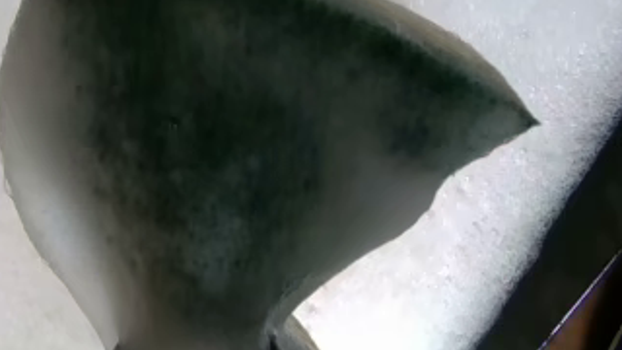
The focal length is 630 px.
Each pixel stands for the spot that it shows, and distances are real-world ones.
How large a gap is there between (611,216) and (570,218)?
0.01 m

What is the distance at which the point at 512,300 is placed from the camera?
0.22 metres

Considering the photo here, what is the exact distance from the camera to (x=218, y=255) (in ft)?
0.25

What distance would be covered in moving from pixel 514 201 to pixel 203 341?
0.453 ft

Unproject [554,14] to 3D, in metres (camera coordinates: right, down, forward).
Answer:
(0.057, -0.039, 0.161)

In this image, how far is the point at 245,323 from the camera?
0.08 metres

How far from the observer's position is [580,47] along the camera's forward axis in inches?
6.56

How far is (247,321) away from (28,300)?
0.517 feet

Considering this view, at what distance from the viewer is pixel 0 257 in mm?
196

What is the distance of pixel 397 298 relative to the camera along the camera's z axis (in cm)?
21.6

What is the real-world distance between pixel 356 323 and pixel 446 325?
29 millimetres

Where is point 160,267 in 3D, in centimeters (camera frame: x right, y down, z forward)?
(-1.8, 1.1, 7.5)

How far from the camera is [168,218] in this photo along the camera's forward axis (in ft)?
0.24

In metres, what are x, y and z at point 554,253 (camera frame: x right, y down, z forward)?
(0.072, 0.023, 0.208)

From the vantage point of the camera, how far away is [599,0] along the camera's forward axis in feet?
0.53

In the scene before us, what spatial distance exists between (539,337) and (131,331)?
183mm

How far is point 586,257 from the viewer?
0.689ft
